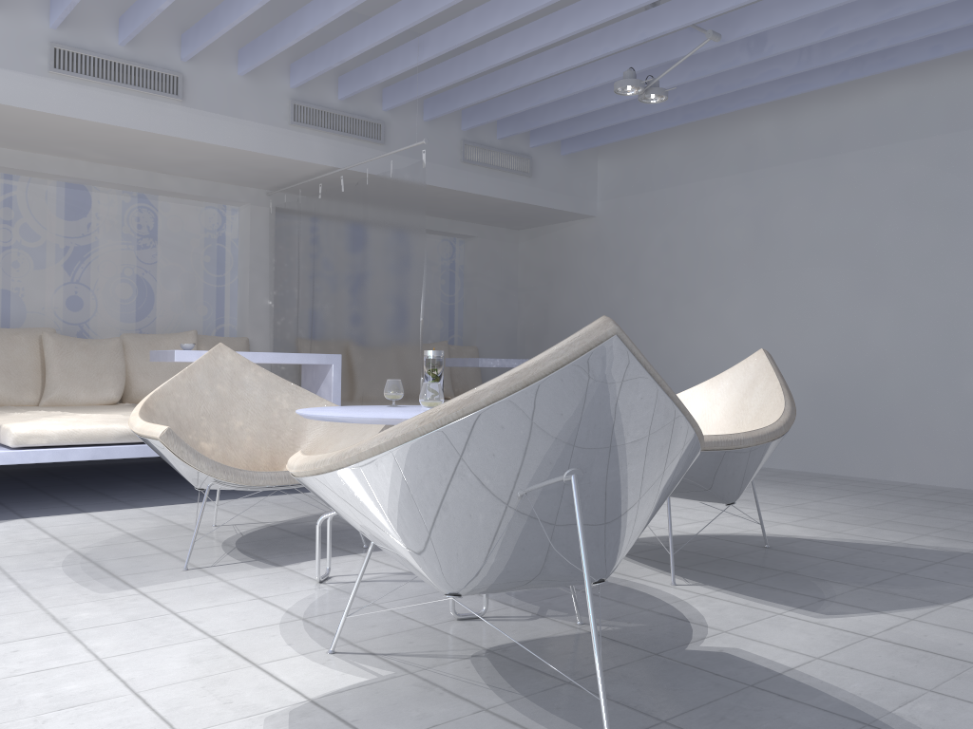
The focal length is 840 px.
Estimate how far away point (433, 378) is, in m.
2.567
